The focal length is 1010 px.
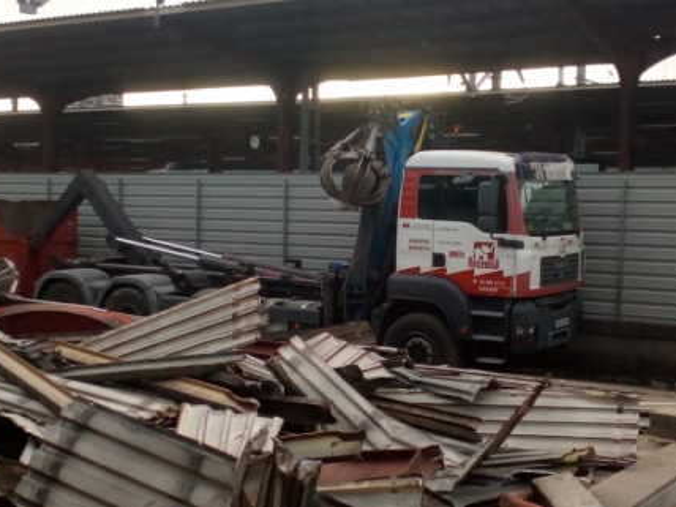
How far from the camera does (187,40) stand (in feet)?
70.8

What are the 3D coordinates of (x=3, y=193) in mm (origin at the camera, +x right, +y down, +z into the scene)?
(-6733, -1209, 20215)

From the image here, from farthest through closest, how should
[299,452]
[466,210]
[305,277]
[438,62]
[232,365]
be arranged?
1. [438,62]
2. [305,277]
3. [466,210]
4. [232,365]
5. [299,452]

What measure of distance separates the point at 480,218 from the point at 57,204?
300 inches

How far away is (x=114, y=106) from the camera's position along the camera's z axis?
3650 cm

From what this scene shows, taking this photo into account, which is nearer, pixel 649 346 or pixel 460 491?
pixel 460 491

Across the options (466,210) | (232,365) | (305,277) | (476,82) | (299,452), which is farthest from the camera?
(476,82)

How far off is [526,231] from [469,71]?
12.7 m

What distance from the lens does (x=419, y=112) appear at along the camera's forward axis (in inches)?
516

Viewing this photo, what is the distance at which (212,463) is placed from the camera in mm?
4587

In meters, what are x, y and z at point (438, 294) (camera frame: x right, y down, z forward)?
(1.17, 0.48, 11.81)

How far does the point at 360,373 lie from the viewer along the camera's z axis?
21.9 feet

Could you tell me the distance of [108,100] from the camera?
55.6 m

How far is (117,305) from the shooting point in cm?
1421

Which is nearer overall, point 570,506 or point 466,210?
point 570,506

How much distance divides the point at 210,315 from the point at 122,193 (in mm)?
12257

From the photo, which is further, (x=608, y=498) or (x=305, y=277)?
(x=305, y=277)

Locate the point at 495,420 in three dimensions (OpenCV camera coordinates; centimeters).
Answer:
(103, 109, 662)

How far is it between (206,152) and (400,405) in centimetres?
3741

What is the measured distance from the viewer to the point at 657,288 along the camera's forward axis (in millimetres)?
13705

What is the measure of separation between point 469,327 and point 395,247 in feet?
4.98

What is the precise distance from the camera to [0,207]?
16.1 m

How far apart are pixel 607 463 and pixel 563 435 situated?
0.40 m
